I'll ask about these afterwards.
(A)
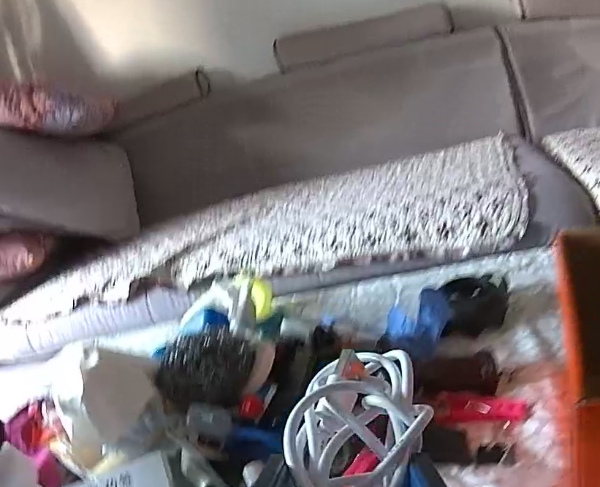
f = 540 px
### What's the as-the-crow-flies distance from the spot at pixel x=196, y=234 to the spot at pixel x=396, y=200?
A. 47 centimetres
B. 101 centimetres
A

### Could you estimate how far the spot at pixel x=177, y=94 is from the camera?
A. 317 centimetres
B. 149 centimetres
B

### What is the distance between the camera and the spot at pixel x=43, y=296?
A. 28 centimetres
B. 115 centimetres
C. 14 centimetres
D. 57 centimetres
B

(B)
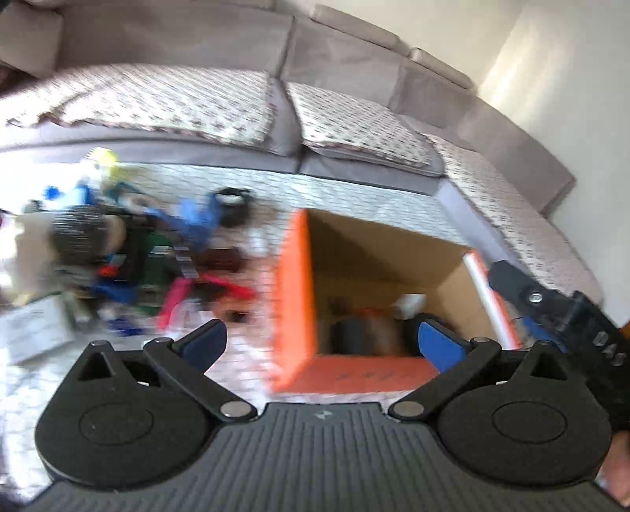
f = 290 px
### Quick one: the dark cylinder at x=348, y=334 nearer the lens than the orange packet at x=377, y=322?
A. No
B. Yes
B

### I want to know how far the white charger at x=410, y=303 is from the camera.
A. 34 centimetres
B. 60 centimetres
A

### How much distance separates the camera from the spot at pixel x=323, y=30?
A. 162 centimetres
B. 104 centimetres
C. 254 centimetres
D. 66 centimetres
B

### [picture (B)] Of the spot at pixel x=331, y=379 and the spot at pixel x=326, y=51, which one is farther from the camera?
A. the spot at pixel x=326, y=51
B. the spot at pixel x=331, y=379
A

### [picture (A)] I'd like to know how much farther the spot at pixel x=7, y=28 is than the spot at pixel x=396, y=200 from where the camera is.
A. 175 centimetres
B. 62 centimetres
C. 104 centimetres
B

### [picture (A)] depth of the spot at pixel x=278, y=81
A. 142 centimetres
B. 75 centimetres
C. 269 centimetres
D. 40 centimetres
A

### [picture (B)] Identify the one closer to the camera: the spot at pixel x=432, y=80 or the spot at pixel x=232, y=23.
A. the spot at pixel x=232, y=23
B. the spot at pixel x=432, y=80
A

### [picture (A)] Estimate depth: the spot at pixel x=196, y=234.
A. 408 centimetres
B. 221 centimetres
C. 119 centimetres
C

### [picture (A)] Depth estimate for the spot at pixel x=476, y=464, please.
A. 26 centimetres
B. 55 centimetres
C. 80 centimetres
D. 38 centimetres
A

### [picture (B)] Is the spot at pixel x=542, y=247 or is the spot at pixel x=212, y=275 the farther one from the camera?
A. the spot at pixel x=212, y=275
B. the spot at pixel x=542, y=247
B

